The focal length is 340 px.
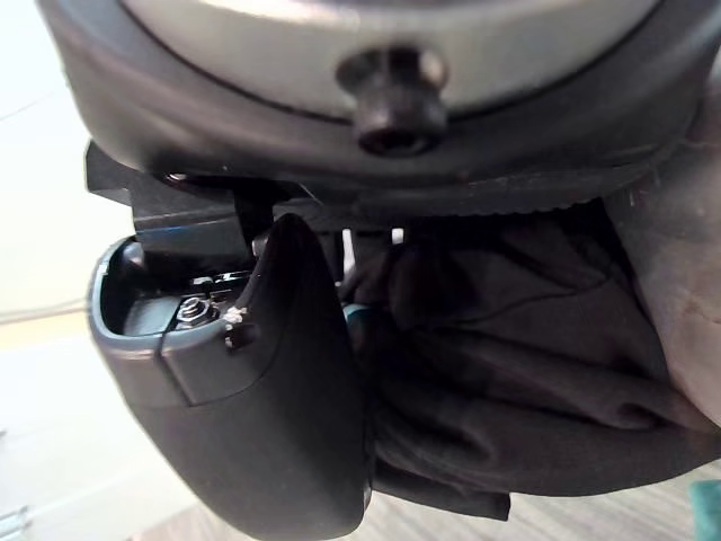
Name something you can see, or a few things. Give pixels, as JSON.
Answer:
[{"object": "dark cloth", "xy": [507, 384]}]

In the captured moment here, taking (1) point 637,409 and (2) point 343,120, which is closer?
(2) point 343,120

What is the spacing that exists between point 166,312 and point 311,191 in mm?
35

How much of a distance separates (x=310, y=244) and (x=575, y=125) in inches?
2.06

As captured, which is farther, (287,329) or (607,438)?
(607,438)

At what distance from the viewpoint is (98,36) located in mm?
43

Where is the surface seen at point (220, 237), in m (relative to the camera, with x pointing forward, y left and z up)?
(0.064, 0.028, 0.007)

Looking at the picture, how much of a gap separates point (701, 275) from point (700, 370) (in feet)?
0.085

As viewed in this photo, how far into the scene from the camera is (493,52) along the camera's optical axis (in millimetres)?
43

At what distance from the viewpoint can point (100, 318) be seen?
0.060m

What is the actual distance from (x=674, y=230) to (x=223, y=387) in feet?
0.358

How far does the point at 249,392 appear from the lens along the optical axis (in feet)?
0.196

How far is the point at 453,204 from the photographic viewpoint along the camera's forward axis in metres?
0.071

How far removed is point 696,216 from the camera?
7.9cm

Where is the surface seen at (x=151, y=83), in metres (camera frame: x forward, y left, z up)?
(0.047, 0.030, 0.026)

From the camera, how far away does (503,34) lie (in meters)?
0.041

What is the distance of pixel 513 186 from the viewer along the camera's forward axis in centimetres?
6.6

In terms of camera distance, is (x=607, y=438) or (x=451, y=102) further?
(x=607, y=438)
